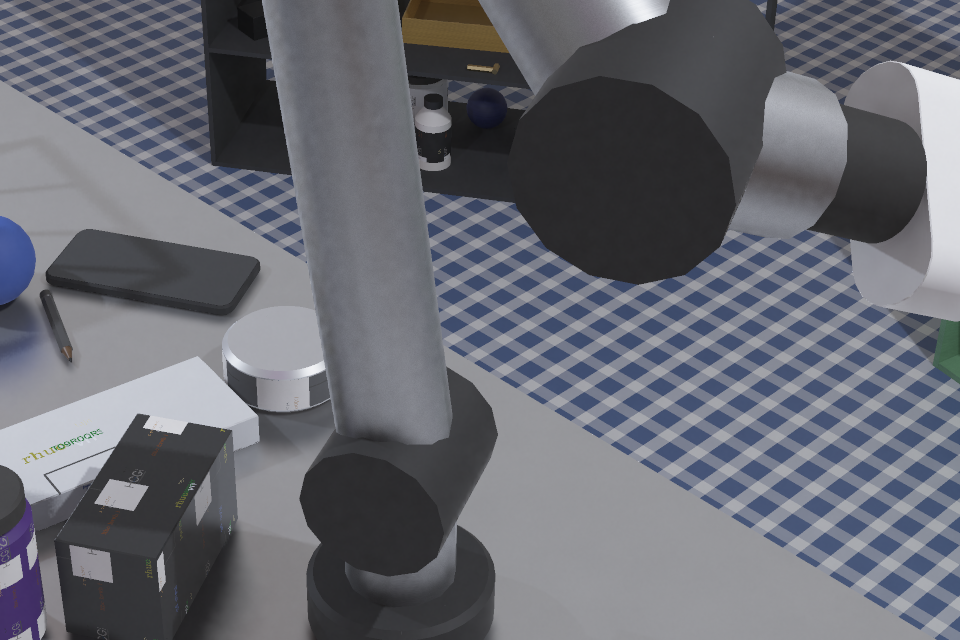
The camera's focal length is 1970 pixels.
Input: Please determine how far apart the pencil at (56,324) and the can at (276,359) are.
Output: Best guess: 18 cm.
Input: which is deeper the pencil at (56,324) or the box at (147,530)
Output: The pencil is more distant.
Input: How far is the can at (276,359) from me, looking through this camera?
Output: 132 cm.
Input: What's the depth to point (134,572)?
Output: Its depth is about 111 cm.
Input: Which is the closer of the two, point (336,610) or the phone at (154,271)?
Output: Point (336,610) is in front.
